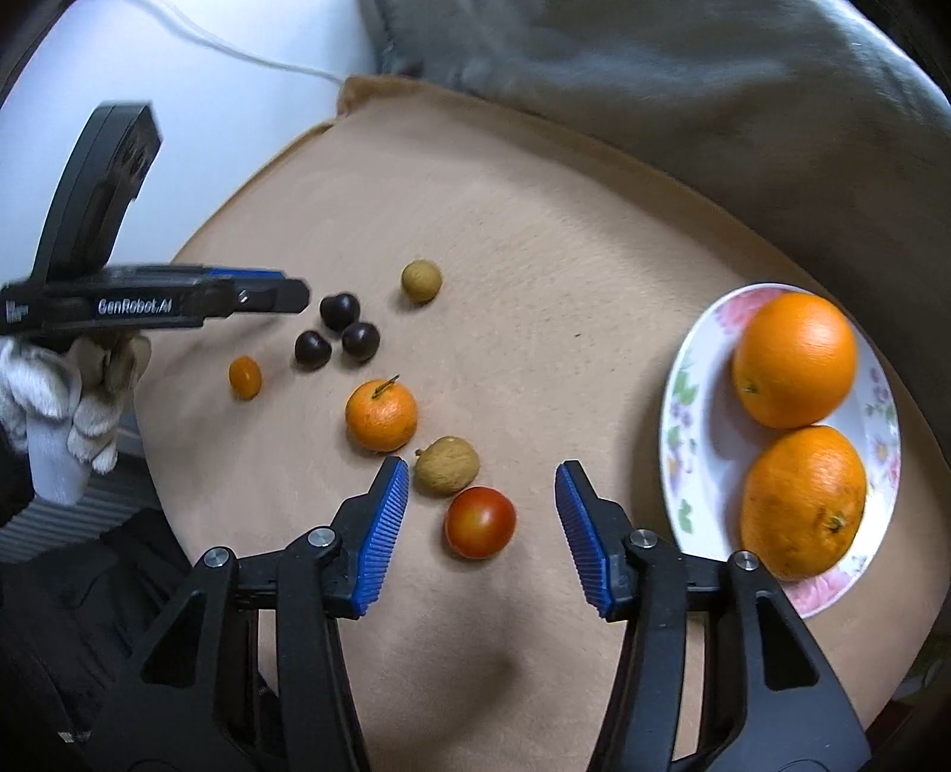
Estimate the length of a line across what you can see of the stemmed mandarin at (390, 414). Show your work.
Physical span ≈ 3.7 cm
Edges: (345, 421), (418, 411)
Apparent span = √((418 − 345)² + (421 − 411)²) = 74 px
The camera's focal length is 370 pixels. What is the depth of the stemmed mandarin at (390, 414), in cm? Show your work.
Distance from the camera = focal length × physical span / apparent span = 370 × 3.7 / 74 = 18.5 cm
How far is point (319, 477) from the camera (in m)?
0.190
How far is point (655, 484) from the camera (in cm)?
16.0
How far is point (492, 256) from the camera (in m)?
0.221
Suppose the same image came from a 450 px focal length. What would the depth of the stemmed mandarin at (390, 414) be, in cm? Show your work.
Distance from the camera = focal length × physical span / apparent span = 450 × 3.7 / 74 = 22.5 cm
